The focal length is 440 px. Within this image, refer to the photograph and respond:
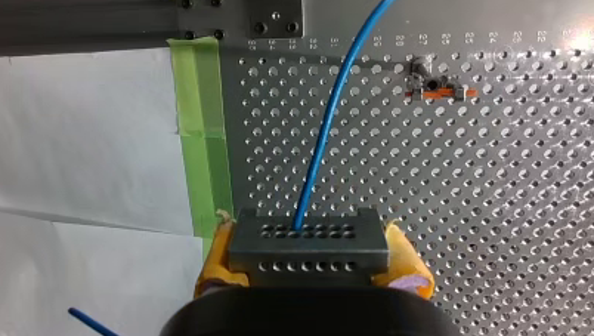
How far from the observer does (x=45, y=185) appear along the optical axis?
0.539 meters

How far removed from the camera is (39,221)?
554 millimetres

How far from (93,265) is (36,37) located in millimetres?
273

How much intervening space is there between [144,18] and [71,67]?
0.325 ft

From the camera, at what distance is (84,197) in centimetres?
53.1

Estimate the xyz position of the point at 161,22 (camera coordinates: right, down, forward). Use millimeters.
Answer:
(-135, -145, 451)

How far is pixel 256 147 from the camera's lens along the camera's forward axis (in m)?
0.465

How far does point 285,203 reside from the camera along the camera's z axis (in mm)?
479

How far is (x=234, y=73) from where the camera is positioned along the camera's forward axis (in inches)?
17.58

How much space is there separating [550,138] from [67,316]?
2.045 feet

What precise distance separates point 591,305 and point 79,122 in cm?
58.1

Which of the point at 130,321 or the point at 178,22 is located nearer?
the point at 178,22

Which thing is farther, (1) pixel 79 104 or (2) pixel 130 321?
(2) pixel 130 321

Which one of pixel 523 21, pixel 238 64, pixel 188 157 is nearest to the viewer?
pixel 523 21

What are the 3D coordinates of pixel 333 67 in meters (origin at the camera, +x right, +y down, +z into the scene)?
(0.035, -0.096, 0.427)

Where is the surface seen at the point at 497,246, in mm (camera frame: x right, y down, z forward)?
(205, 80, 454)

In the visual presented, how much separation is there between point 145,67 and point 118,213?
178 millimetres

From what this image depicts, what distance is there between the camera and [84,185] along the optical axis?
526 millimetres

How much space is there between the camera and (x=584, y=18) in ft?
1.242

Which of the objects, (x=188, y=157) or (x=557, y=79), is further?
(x=188, y=157)

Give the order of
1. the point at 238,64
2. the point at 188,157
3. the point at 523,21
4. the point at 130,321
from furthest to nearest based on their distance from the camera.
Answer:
the point at 130,321
the point at 188,157
the point at 238,64
the point at 523,21

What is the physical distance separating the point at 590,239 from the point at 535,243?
50 millimetres

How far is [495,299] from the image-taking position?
46.9 cm
